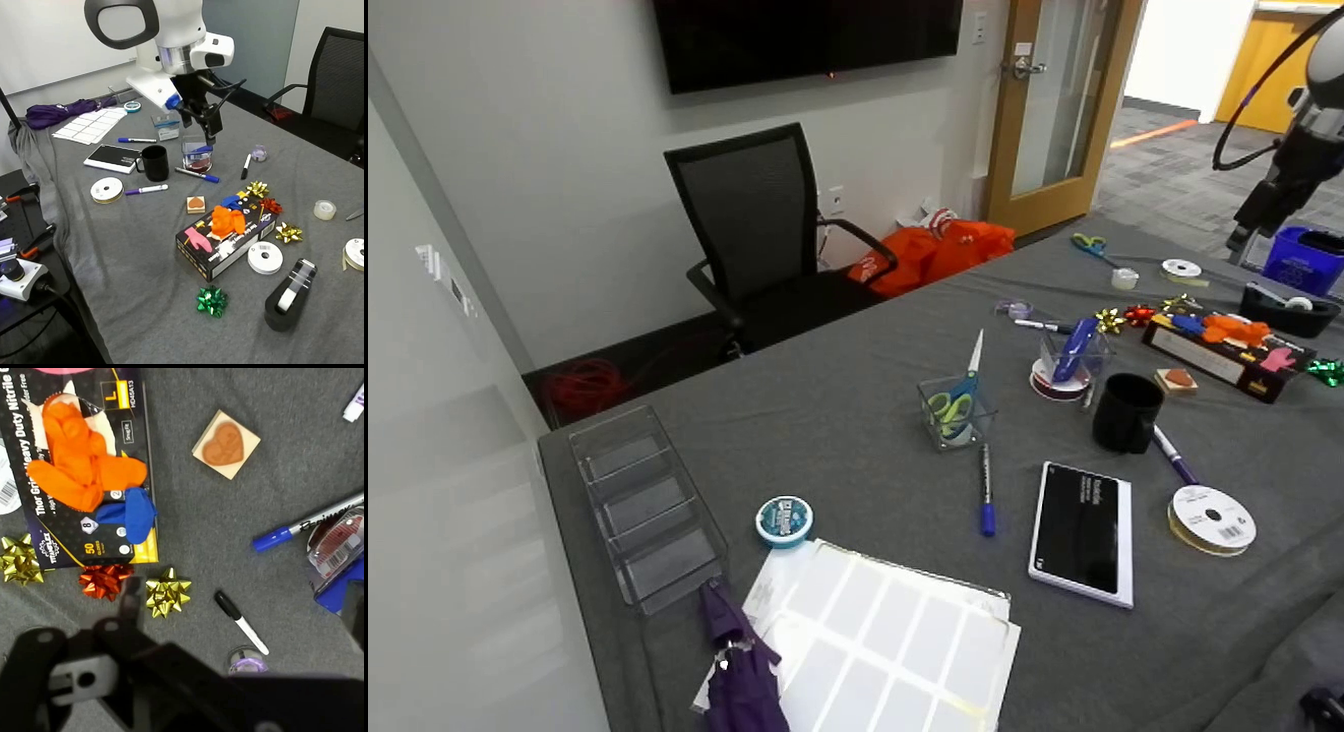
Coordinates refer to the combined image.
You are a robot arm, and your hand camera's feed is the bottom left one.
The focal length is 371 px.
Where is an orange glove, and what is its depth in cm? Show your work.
Pixel: (78, 464)
Edge pixels: (49, 495), (101, 434)
Size in the image = sqrt((101 - 49)^2 + (495 - 434)^2) = 80 px
True size: about 7.6 cm
Depth = focal length * true size / size in the image = 371 * 7.6 / 80 = 35.2 cm
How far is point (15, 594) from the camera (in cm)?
48.7
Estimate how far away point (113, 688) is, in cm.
11.6
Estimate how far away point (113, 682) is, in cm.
11.6
